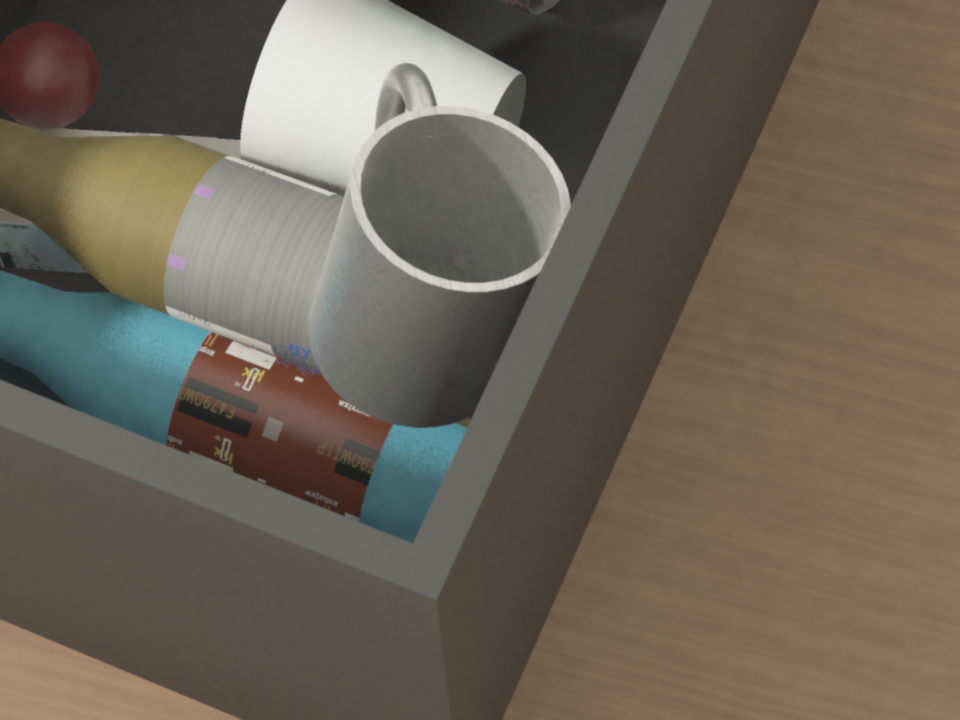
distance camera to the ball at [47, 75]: 0.989 m
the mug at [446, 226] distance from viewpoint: 0.883 m
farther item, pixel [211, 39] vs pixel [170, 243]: pixel [211, 39]
